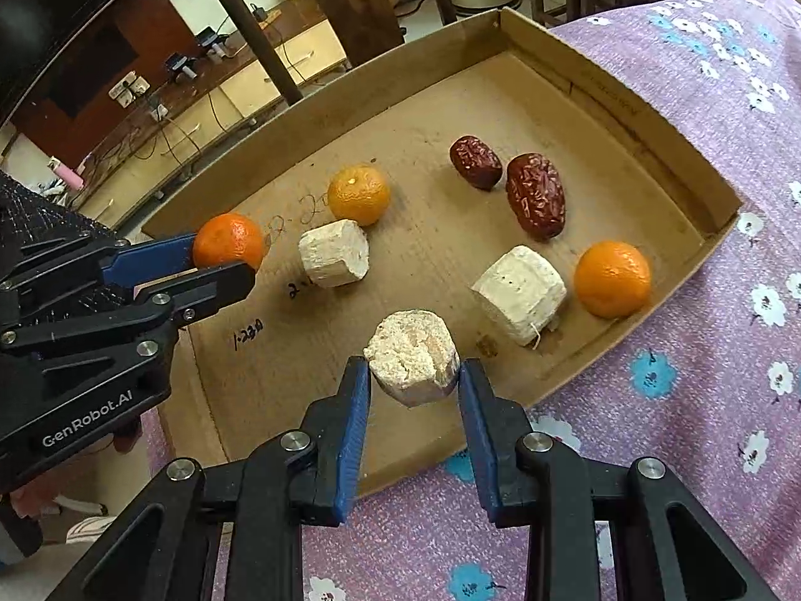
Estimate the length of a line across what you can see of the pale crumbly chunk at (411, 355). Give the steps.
Physical span ≈ 3.2 cm
Endpoints: (393, 313), (432, 402)
Span in pixels = √((432 − 393)² + (402 − 313)²) = 97 px
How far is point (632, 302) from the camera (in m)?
0.142
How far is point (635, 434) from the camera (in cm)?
14.1
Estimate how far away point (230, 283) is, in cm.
14.6
